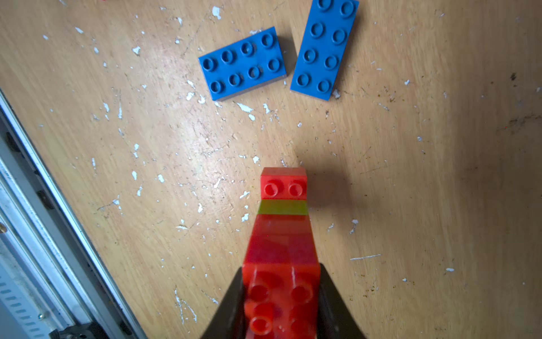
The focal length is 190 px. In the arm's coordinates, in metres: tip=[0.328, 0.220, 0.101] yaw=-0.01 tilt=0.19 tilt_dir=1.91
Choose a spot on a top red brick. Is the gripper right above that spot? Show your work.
Top red brick: pixel (281, 281)
Spot straight below the gripper: (275, 276)
Offset right in the image ≈ 0.003 m
Offset up in the image ≈ 0.016 m (measured in the arm's xy plane; from this camera angle, the point appears below the landing spot)
Image right, in the arm's axes = (cos(yaw), sin(yaw)) = (cos(-0.01), sin(-0.01)) = (1.000, -0.010)
Image up, in the arm's axes = (-sin(yaw), cos(yaw)) = (0.010, 1.000)
Move = offset right × image right + offset up × image up = 0.003 × (1.000, -0.010) + 0.016 × (0.010, 1.000) = (0.003, 0.016) m
Goal = tip + move = (0.328, 0.220) + (0.003, 0.016) = (0.331, 0.236) m
Distance to move = √(0.003² + 0.016²) = 0.016 m
Lined up (within 0.02 m)? 0.016 < 0.02, so yes
